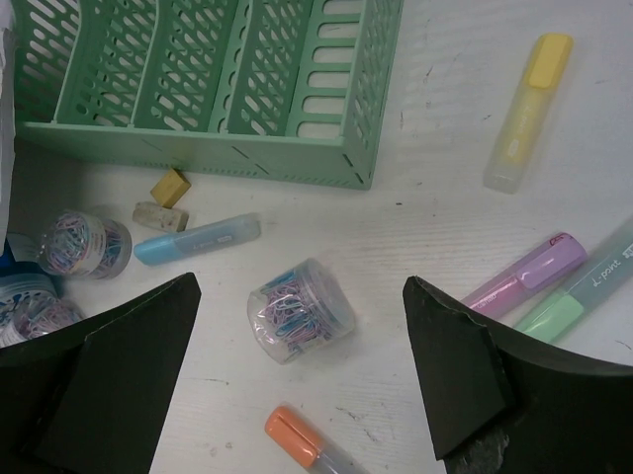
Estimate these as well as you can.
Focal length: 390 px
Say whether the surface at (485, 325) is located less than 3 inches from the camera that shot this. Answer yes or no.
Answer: No
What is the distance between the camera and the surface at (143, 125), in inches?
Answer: It's about 11.3 inches away.
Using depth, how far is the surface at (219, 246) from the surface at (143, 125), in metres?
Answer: Straight line: 0.112 metres.
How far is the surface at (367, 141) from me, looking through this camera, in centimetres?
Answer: 27.4 centimetres, roughly.
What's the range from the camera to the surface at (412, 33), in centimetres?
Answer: Around 31.8 centimetres.
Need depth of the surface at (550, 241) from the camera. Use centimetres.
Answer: The surface at (550, 241) sits about 25.6 centimetres away.
